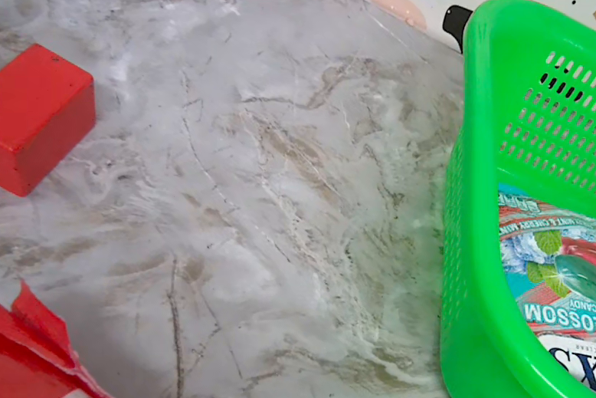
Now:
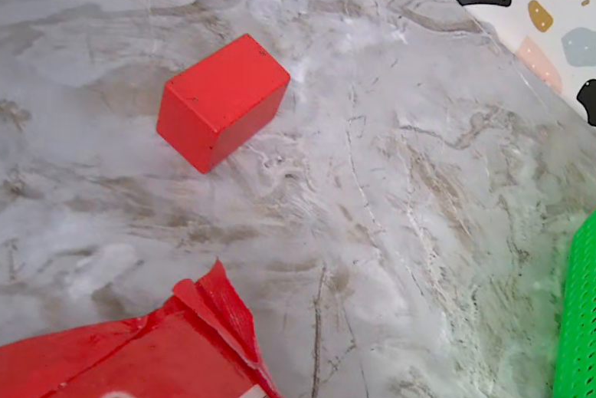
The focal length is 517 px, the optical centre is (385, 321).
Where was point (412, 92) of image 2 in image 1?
[253, 63]
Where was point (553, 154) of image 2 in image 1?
[420, 90]
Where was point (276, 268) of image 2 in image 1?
[119, 272]
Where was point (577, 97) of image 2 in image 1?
[442, 27]
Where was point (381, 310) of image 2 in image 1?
[244, 287]
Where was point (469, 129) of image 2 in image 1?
[321, 86]
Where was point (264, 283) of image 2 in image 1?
[108, 290]
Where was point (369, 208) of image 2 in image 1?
[218, 190]
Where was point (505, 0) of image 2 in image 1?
out of view
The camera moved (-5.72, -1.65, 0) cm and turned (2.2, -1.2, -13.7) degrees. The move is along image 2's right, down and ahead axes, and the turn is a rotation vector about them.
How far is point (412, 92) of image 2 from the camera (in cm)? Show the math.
Same point in image 1: (253, 63)
Lens distortion: small, but non-square pixels can throw off triangulation
Depth ≈ 33.8 cm
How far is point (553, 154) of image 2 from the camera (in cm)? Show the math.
Same point in image 1: (420, 90)
Lens distortion: small, but non-square pixels can throw off triangulation
Depth ≈ 39.3 cm
